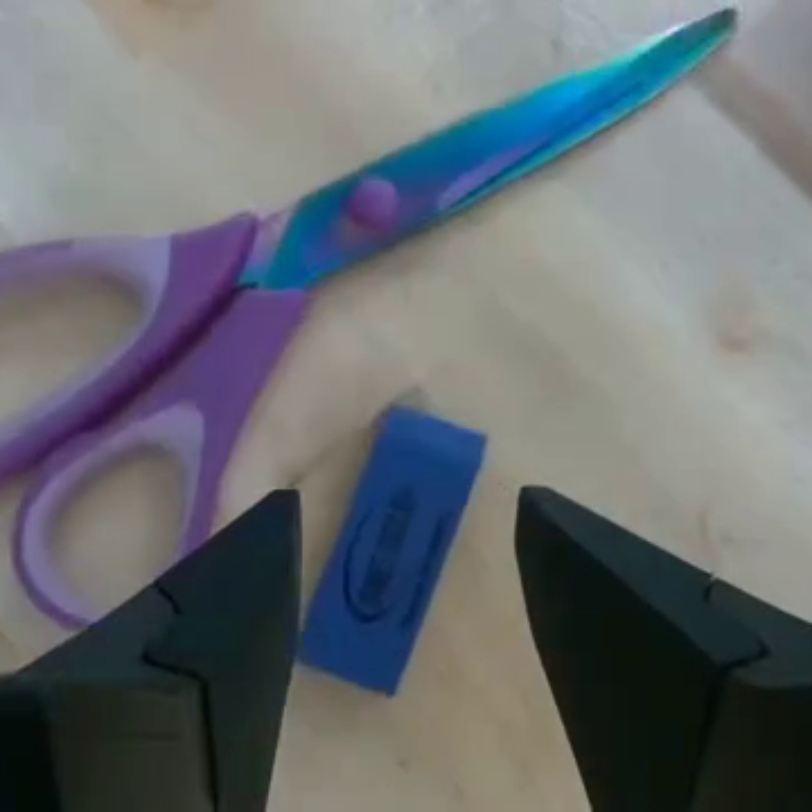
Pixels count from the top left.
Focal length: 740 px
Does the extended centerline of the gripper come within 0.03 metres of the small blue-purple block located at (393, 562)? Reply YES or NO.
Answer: YES
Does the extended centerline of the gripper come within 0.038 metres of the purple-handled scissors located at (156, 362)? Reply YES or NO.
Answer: NO
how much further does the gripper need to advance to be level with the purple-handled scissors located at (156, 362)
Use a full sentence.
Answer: The approach-axis offset between the TCP and the purple-handled scissors located at (156, 362) is 3.6 centimetres.
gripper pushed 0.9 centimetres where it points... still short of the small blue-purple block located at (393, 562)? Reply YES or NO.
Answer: YES
